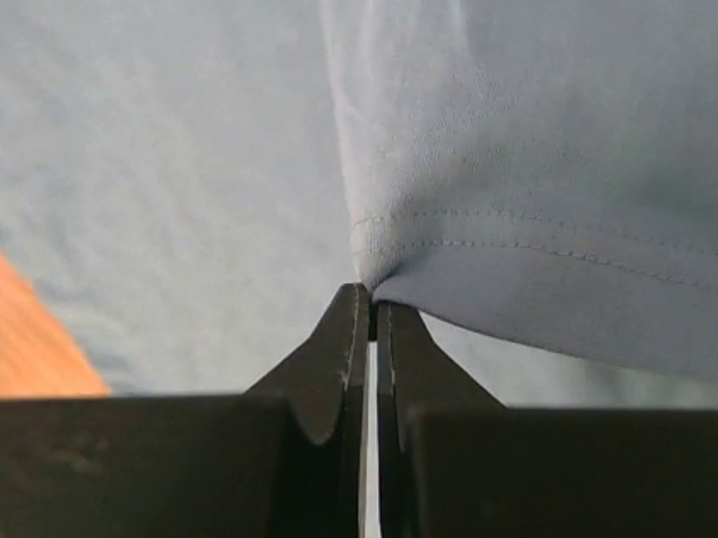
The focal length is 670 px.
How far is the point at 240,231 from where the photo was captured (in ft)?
0.929

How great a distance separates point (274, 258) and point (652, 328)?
15.8cm

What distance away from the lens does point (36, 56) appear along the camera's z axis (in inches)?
14.14

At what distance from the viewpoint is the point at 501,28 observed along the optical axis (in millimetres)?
169

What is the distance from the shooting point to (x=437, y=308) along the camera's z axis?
0.146 m

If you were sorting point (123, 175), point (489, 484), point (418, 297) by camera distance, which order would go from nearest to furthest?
1. point (489, 484)
2. point (418, 297)
3. point (123, 175)

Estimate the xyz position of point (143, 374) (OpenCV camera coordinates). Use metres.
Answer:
(-0.111, 0.054, 0.351)

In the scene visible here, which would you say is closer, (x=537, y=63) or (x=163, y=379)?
(x=537, y=63)

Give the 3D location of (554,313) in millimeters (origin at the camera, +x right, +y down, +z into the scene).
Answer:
(45, 10, 153)

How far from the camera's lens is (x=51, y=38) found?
1.135ft

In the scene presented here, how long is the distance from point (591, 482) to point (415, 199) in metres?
0.128

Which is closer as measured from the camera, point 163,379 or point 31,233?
point 163,379

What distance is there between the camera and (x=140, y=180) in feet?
1.052

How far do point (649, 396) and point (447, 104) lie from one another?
0.099m

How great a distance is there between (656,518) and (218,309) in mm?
282

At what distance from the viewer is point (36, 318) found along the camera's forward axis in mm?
422

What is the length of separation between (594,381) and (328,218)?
11.1 centimetres

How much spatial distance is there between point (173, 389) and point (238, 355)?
2.24 inches

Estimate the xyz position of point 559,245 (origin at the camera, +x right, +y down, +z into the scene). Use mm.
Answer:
(47, -6, 154)

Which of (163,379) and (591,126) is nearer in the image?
(591,126)

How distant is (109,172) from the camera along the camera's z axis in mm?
336

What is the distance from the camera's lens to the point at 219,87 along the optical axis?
0.893 feet

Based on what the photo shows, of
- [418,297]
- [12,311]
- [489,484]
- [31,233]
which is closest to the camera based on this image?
[489,484]
